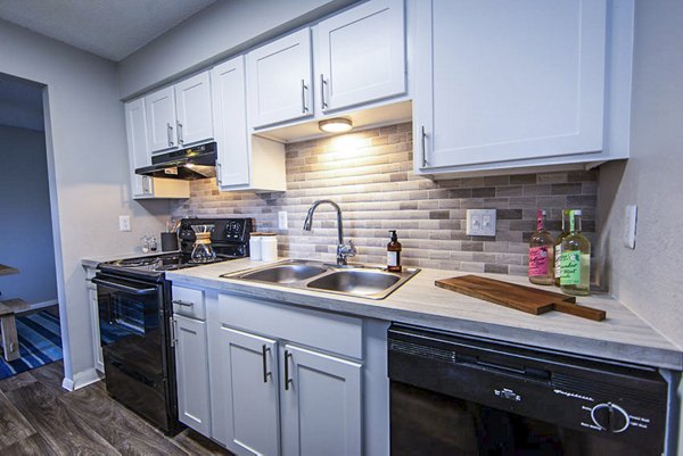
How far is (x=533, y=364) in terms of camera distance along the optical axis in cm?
74

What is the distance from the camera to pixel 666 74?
0.68 m

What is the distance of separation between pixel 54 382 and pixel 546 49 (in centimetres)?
354

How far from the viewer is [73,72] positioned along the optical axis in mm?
2133

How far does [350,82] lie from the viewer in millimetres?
1310

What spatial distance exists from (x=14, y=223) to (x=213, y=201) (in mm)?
3468

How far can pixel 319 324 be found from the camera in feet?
3.58

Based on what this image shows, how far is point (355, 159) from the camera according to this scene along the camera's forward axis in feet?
5.49

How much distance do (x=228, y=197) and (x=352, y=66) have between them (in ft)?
4.70

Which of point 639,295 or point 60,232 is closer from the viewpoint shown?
point 639,295

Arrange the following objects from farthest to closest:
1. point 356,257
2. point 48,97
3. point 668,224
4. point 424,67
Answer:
1. point 48,97
2. point 356,257
3. point 424,67
4. point 668,224

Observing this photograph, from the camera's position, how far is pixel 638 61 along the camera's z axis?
31.9 inches

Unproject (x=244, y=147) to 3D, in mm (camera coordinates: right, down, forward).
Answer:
(-570, -473, 1713)

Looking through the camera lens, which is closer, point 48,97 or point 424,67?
point 424,67

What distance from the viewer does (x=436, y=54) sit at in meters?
1.11

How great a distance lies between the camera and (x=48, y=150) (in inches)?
81.7

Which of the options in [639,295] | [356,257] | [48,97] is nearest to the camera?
[639,295]

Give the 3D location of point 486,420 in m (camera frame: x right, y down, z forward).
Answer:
(0.40, 0.53, 0.80)

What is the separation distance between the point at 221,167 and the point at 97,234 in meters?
1.28

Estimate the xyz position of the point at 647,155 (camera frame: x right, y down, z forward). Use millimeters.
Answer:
(799, -191, 765)

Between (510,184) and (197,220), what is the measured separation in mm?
2195

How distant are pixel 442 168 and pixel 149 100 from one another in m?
2.22

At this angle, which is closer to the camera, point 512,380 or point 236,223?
point 512,380
